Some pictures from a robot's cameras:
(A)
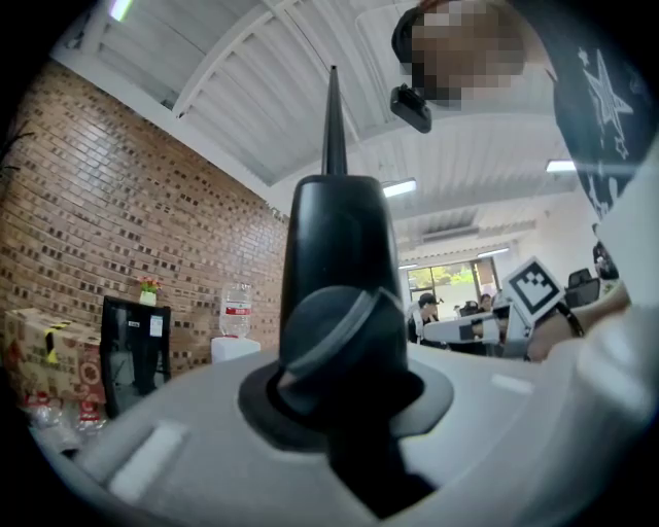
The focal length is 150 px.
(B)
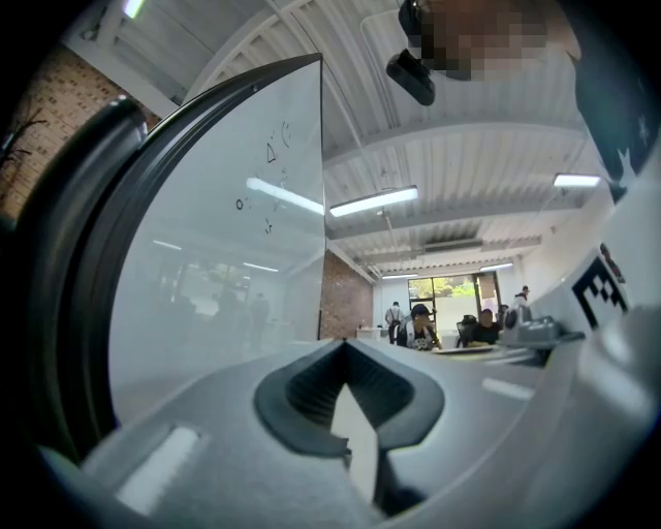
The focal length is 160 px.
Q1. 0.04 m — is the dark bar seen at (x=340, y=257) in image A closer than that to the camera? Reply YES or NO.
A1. NO.

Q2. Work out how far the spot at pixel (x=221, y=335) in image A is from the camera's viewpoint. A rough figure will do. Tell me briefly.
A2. Its depth is about 1.1 m.

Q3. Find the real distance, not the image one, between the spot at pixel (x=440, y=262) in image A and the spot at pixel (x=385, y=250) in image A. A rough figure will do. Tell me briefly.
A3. Close to 4.9 m.

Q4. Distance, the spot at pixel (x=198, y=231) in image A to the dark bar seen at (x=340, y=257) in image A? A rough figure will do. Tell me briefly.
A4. Roughly 1.5 m in a straight line.

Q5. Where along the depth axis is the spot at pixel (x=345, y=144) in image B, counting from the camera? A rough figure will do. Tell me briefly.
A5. 1.3 m.

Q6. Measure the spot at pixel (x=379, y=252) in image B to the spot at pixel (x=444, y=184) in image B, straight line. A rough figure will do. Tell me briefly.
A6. Roughly 2.1 m.

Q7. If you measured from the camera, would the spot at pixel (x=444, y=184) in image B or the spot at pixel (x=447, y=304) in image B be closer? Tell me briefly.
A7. Should be the spot at pixel (x=444, y=184) in image B.

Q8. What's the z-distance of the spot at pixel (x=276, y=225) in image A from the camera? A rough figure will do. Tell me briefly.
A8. I'd estimate 1.8 m.

